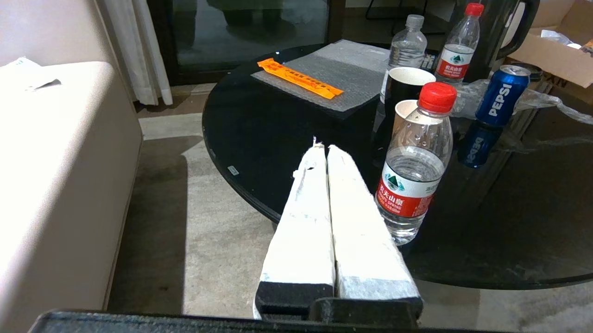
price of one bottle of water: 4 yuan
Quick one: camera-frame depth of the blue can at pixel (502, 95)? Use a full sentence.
The distance between the lens and the blue can at pixel (502, 95) is 592 mm.

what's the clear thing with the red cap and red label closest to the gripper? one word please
bottle

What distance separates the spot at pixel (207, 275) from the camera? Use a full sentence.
Relative to the camera, the spot at pixel (207, 275) sits at a depth of 828 mm.

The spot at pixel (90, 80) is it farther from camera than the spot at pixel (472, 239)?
yes

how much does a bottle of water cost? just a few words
4 yuan a bottle

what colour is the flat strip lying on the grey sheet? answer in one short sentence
the strip is orange.

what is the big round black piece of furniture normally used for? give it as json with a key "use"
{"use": "putting things on"}

